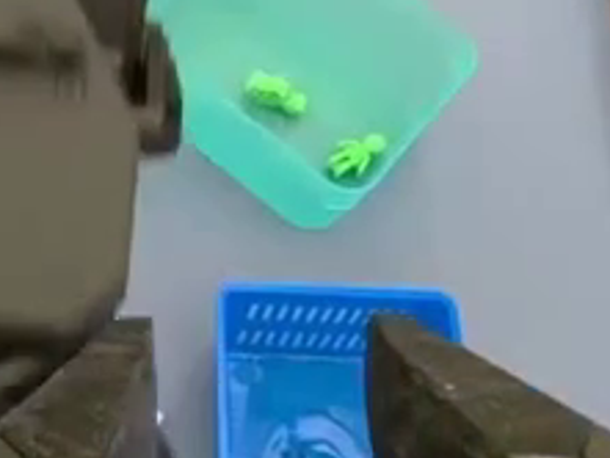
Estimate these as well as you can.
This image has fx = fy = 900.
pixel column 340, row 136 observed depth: 20.6 inches
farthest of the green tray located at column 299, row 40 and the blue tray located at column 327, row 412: the green tray
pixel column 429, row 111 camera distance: 20.7 inches
